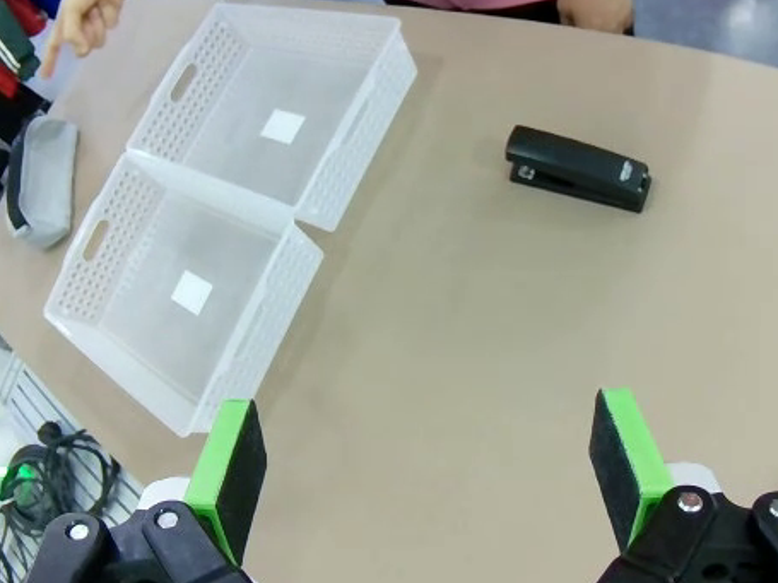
### please estimate depth for the black stapler
In centimeters, please. Reply in plain English.
Depth: 46.7 cm.

### how big is the black stapler lengthwise
In centimeters, please. Reply in plain English.
Roughly 11.8 cm.

